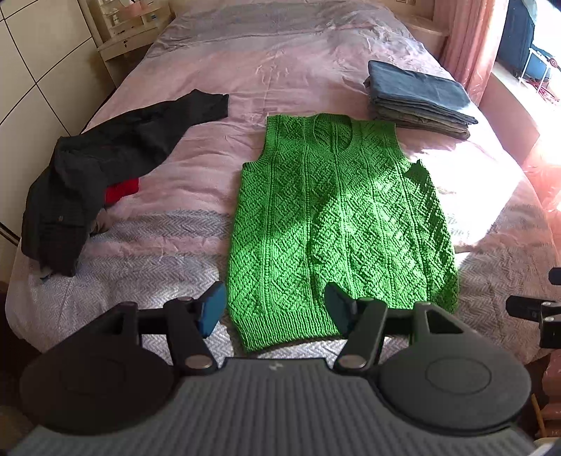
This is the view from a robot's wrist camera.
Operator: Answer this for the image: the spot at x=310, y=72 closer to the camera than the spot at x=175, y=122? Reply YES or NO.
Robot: NO
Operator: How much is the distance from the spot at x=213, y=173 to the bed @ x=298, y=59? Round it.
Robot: roughly 0.61 m
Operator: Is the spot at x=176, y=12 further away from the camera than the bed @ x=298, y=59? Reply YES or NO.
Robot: YES
